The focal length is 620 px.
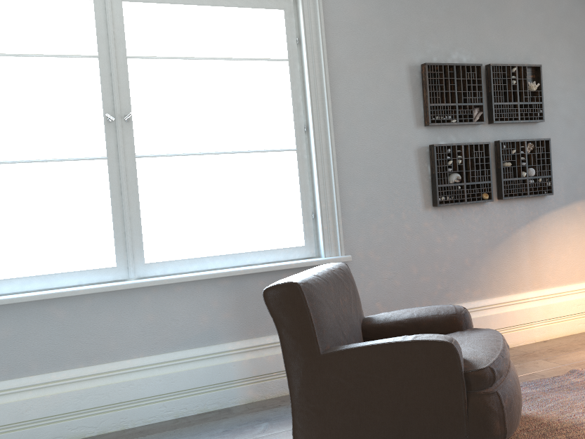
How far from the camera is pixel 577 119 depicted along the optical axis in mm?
4676

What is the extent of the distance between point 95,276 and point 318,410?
1.56m

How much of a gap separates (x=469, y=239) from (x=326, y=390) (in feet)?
7.18

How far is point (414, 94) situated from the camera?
13.6ft

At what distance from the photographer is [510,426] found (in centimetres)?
233

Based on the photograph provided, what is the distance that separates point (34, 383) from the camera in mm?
3208

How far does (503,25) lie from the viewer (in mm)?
4436

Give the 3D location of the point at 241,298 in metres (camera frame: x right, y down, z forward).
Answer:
(-0.29, 0.46, 3.65)

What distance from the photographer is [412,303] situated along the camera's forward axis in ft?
13.4

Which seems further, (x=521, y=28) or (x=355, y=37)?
(x=521, y=28)

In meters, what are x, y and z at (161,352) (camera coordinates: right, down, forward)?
(-0.72, 0.74, 3.47)

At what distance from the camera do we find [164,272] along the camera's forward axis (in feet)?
11.6

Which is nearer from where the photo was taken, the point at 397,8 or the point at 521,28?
the point at 397,8

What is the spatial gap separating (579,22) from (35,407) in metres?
4.55

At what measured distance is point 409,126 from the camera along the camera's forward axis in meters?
4.11

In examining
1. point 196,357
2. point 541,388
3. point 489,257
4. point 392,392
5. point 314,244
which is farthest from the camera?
point 489,257

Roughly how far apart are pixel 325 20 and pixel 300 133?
0.74 m

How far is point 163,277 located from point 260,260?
1.92 feet

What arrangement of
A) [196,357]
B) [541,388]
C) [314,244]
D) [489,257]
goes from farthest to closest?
[489,257], [314,244], [196,357], [541,388]

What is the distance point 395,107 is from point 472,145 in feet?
2.01

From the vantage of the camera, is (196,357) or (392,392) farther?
(196,357)

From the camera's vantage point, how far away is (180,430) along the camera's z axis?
3.25m

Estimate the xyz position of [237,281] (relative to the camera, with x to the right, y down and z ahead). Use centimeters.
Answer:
(-32, 36, 365)
